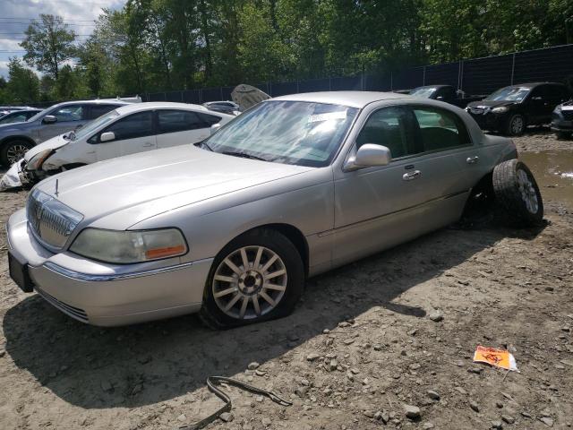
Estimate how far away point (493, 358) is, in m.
2.871
